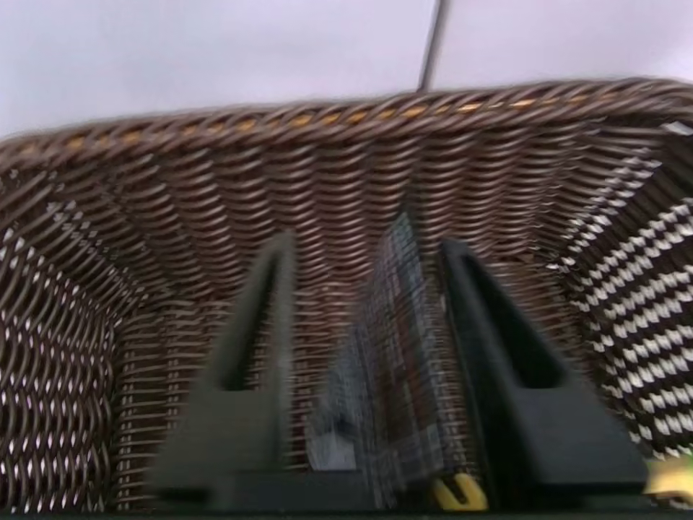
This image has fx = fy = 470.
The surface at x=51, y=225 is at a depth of 18 cm.
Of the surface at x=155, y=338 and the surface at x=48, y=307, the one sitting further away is the surface at x=155, y=338.
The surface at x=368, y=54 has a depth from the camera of 16 cm.
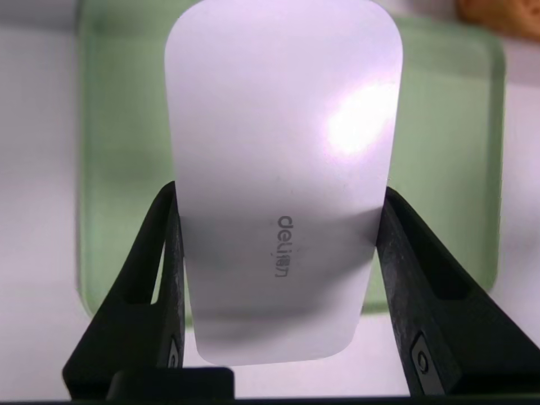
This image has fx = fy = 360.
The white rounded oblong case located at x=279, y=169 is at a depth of 12 cm.
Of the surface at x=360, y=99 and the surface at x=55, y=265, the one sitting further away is the surface at x=55, y=265.
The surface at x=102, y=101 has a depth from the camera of 27 cm.
